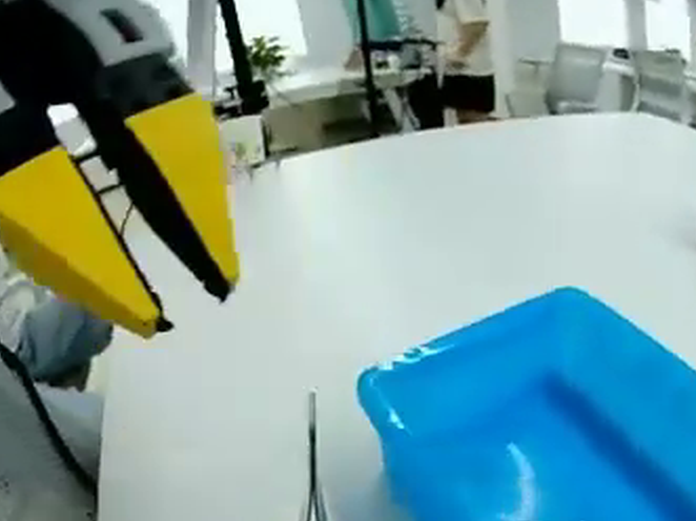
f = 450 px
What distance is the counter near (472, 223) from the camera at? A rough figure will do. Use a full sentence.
Measured from the camera, the counter near (472, 223) is 39 centimeters away.
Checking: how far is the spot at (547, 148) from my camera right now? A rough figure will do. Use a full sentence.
The camera sees the spot at (547, 148) at a depth of 61 centimeters.
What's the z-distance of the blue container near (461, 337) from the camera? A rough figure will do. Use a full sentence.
In camera coordinates, the blue container near (461, 337) has a depth of 18 centimeters.
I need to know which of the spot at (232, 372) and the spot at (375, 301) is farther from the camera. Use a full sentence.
Of the spot at (232, 372) and the spot at (375, 301), the one farther from the camera is the spot at (375, 301).
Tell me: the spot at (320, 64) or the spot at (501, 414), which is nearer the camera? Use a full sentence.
Between the spot at (501, 414) and the spot at (320, 64), the nearer to the camera turns out to be the spot at (501, 414).
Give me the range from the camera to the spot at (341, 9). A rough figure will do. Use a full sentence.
By my estimate, the spot at (341, 9) is 376 centimeters from the camera.
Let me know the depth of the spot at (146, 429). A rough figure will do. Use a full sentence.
In camera coordinates, the spot at (146, 429) has a depth of 22 centimeters.
